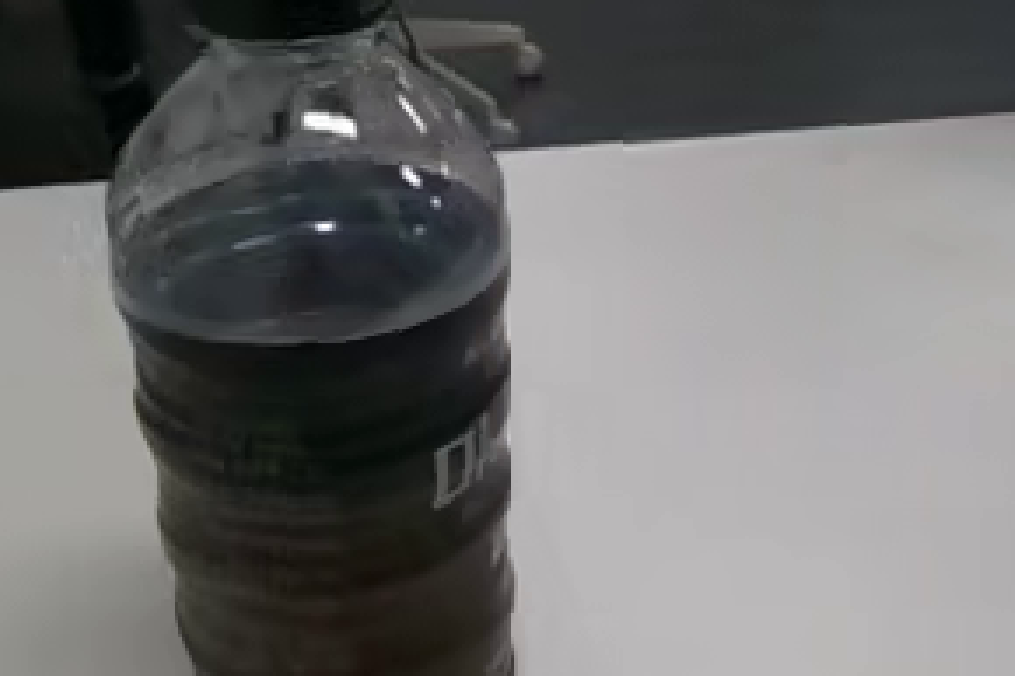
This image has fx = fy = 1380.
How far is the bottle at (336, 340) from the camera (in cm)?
23.1
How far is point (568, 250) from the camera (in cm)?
49.7
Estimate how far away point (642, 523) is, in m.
0.36
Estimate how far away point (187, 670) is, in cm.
31.9
